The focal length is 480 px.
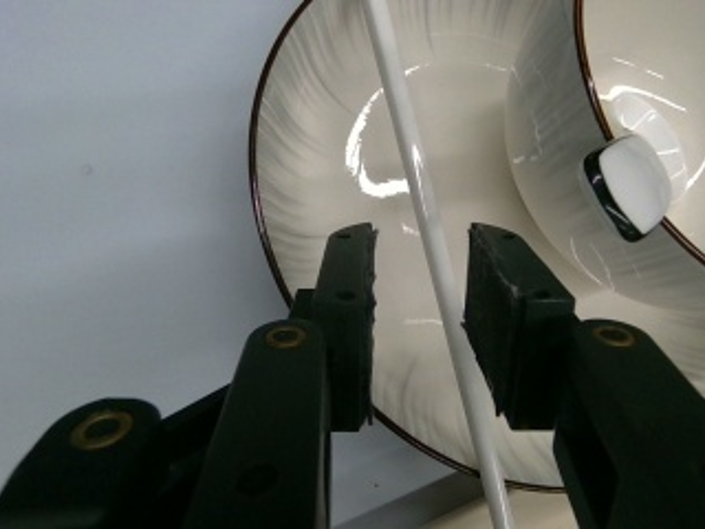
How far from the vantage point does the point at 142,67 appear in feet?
0.518

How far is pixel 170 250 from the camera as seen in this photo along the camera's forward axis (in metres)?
0.145

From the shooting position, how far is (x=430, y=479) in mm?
145

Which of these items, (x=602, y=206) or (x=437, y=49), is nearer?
(x=602, y=206)

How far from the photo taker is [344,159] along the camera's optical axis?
0.515ft

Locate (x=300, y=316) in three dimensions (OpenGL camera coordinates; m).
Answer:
(-0.009, -0.009, -0.087)

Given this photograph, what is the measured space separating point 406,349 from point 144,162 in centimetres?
9.8

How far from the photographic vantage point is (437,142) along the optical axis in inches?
6.68

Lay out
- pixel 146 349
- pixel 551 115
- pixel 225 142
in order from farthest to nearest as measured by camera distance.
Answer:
1. pixel 225 142
2. pixel 146 349
3. pixel 551 115

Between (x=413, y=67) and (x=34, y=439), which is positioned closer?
(x=34, y=439)

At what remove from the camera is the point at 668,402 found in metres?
0.054

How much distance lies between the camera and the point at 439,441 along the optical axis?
0.120m

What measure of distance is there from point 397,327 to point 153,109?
10.3cm

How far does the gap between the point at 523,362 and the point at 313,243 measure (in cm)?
8.2

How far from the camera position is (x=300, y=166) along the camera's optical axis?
0.477 feet

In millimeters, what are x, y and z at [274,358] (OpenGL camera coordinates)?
(-11, -14, -70)

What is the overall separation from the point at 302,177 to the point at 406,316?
0.053m

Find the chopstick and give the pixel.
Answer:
(408, 142)
